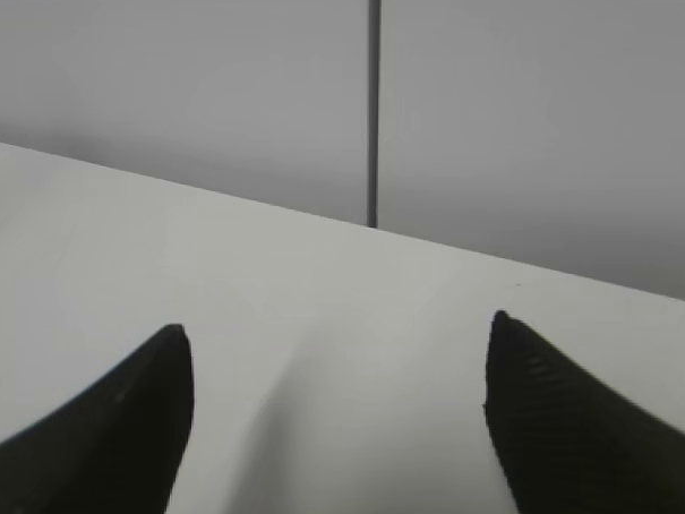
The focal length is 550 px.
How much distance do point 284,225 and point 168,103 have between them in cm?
7.8

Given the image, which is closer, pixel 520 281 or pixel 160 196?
pixel 520 281

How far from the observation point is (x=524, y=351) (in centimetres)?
10.2

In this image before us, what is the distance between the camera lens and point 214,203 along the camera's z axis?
24.8cm

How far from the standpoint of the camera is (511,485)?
11.0cm

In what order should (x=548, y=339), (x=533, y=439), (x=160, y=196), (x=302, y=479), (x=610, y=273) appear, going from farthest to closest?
(x=160, y=196), (x=610, y=273), (x=548, y=339), (x=302, y=479), (x=533, y=439)

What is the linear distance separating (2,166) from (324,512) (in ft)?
0.795

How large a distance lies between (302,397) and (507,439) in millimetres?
74

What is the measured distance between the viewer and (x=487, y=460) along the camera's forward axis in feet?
0.498

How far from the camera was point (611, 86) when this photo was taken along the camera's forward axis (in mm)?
173

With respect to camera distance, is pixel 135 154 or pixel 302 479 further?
pixel 135 154

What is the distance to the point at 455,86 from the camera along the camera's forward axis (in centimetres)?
19.1

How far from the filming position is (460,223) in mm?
228

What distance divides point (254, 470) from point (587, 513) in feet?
0.314

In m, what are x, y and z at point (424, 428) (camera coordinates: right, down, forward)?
(0.023, 0.049, 0.160)

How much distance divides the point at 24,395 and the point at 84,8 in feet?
0.517

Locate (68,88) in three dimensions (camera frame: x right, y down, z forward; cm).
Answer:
(-13.1, -8.1, 26.7)

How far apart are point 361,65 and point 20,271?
0.154 meters

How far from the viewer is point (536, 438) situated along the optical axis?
97 mm

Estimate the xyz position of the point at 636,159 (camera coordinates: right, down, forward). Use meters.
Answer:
(0.098, -0.033, 0.186)

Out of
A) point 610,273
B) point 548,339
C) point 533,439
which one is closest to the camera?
point 533,439

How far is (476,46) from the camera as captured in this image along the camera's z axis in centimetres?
18.0

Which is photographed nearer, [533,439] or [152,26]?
[533,439]
